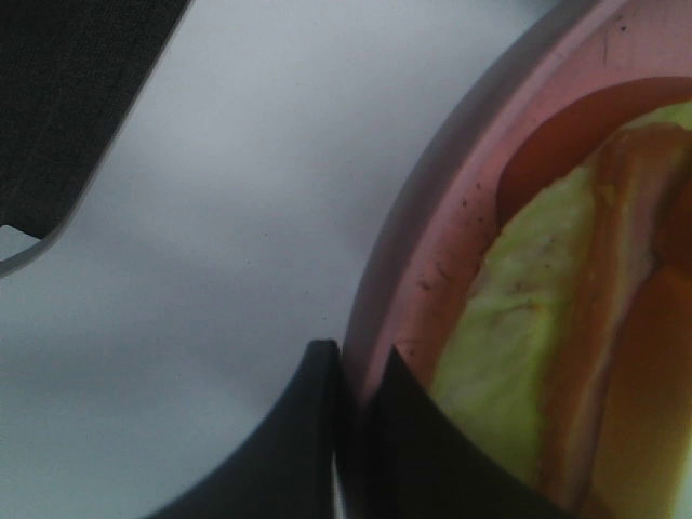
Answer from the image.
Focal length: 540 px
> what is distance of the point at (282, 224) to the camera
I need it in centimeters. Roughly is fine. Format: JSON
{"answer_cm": 24}
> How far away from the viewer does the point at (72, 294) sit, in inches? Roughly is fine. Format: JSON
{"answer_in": 9}
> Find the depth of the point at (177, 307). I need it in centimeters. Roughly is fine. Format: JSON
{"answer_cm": 24}
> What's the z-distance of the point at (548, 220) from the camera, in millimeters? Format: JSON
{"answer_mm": 120}
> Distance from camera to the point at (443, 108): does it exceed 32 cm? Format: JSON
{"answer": false}
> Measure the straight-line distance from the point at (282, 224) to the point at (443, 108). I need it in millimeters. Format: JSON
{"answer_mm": 92}
